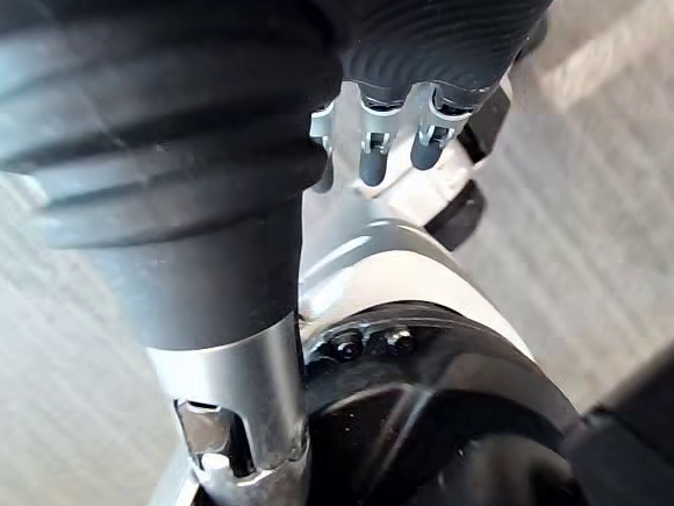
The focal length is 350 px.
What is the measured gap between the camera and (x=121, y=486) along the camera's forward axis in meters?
0.720

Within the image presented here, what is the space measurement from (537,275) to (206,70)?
1.970ft

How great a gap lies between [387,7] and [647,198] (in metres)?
0.621

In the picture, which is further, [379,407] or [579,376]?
[579,376]

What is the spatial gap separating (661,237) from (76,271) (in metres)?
0.953

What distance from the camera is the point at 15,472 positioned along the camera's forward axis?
748 mm

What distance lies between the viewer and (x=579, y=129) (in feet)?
1.667

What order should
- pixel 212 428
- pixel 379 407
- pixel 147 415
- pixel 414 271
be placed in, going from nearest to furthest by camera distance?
pixel 212 428
pixel 379 407
pixel 414 271
pixel 147 415

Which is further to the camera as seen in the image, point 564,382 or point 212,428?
point 564,382

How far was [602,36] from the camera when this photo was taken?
0.486 meters

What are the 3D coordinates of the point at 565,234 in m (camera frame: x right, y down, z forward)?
(0.341, -0.028, 0.533)

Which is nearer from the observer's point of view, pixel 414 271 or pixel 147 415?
pixel 414 271

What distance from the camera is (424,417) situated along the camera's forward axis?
0.093 meters

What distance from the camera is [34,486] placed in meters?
0.749

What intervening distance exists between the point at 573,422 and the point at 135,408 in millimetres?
780

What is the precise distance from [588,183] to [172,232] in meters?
0.615

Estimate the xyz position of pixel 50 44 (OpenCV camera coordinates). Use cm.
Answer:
(-3.2, -2.3, 3.9)

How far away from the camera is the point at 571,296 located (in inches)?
21.51

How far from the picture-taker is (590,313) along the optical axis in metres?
0.548

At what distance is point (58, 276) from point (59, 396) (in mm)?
252

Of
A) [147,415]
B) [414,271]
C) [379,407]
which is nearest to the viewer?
[379,407]

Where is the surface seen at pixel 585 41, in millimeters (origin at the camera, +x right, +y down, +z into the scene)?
(340, -290, 489)

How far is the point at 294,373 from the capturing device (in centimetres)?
7.6
